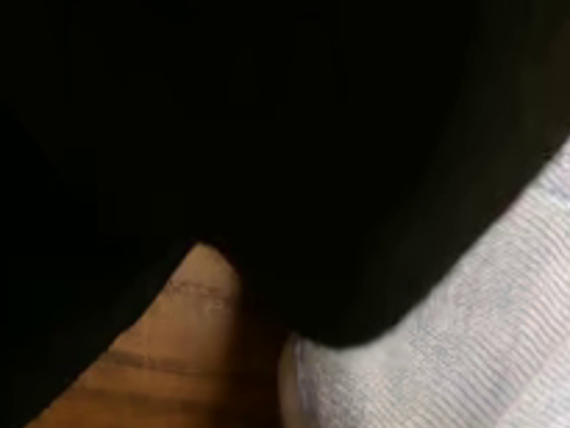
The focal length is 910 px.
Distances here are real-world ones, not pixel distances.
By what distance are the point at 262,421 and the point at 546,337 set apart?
0.038 m

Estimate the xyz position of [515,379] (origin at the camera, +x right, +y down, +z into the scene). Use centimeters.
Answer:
(3.0, 2.1, 11.3)

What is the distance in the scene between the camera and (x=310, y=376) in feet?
0.339

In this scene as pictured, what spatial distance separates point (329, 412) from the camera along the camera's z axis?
103 millimetres

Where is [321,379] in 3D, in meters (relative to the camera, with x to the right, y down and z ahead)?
(0.004, 0.019, 0.103)

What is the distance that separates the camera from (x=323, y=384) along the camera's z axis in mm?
103

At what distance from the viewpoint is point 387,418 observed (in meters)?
0.106

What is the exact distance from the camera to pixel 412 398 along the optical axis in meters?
0.108

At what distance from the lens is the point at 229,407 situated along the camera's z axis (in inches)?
4.18

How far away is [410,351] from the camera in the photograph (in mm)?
109

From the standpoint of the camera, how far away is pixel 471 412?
11.2 cm

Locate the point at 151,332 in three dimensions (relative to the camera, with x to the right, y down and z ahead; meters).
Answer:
(-0.015, 0.013, 0.104)

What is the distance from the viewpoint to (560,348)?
115 millimetres
